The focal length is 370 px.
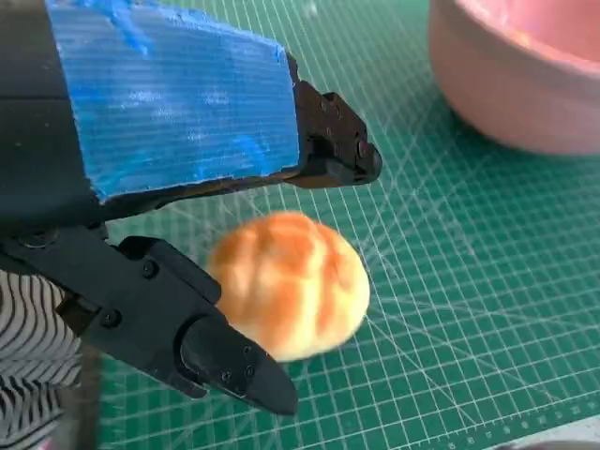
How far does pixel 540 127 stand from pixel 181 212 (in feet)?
0.702

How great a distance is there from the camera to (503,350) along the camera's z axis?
0.188 meters

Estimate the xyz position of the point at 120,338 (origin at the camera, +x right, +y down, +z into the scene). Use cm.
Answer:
(-3.6, 2.3, 7.4)

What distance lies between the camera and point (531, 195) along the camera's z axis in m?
0.245

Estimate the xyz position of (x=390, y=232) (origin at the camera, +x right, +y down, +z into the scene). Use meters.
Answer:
(0.055, 0.003, 0.221)

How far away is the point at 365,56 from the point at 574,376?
10.66 inches

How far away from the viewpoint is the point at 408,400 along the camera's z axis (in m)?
0.172

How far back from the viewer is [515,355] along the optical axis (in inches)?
7.37

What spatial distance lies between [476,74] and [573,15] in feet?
0.562

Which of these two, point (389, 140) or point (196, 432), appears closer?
point (196, 432)

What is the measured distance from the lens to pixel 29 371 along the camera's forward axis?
0.540 feet

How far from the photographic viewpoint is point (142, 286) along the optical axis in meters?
0.077

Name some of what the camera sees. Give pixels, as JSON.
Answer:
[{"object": "bun", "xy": [286, 282]}]

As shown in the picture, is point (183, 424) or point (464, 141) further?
point (464, 141)

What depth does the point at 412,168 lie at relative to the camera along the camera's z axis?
250mm

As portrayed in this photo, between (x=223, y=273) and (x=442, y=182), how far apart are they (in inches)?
6.45

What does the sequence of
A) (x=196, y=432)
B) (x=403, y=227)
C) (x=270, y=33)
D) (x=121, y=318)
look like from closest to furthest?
(x=121, y=318) < (x=196, y=432) < (x=403, y=227) < (x=270, y=33)

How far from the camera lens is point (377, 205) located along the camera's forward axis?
0.231 meters
